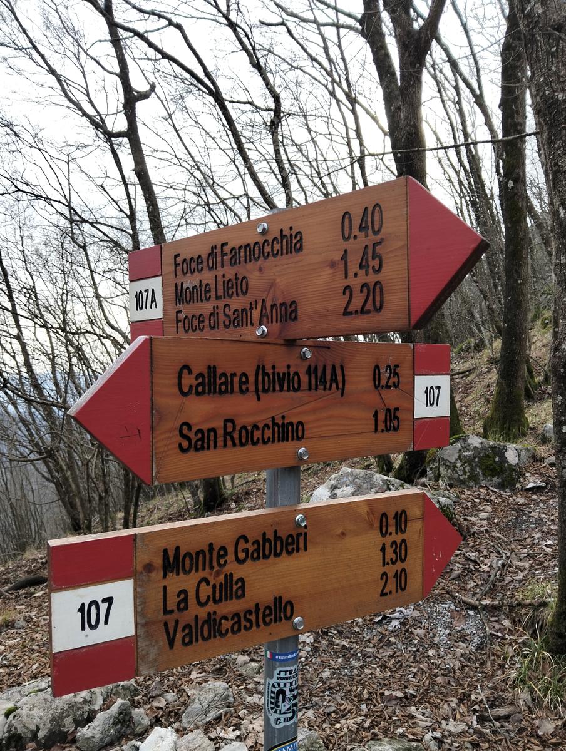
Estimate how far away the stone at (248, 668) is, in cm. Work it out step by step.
Endpoints: (237, 670), (260, 670)
Actual size ≈ 11.2 cm
Size in pixels = 260 - 237 = 23 px
Focal length ≈ 570 px
Distance from the camera = focal length × actual size / size in pixels = 570 × 11.2 / 23 = 277.6 cm
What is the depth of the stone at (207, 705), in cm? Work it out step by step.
Endpoints: (180, 726), (229, 686)
Actual size ≈ 27.5 cm
Size in pixels = √((229 - 180)² + (726 - 686)²) = 63 px
Distance from the camera = focal length × actual size / size in pixels = 570 × 27.5 / 63 = 248.8 cm
